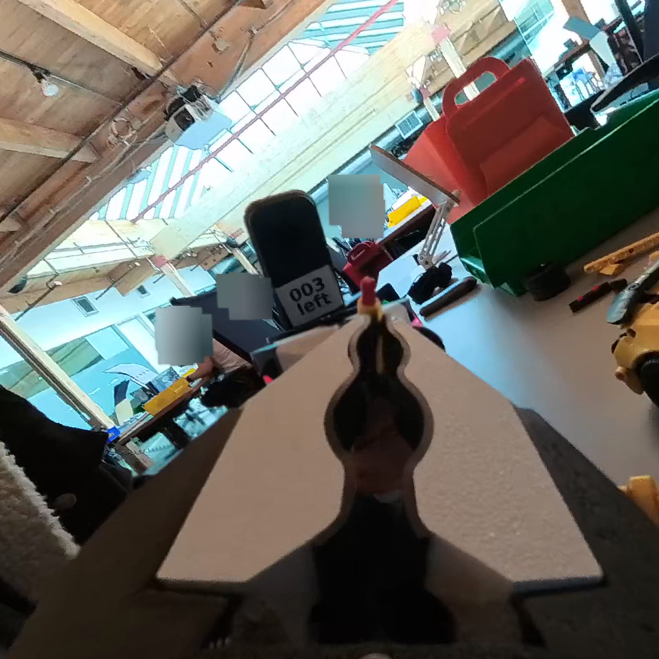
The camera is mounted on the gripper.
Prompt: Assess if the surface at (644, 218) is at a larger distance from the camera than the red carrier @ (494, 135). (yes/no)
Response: No

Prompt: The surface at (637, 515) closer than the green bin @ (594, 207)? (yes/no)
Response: Yes

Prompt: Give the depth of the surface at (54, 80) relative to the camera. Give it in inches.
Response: Approximately 169.6 in

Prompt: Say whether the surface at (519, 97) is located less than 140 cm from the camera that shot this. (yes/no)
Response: Yes

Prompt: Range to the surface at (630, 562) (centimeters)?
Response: Approximately 5.8 cm

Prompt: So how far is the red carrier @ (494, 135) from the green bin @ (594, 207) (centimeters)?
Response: Approximately 61.2 cm

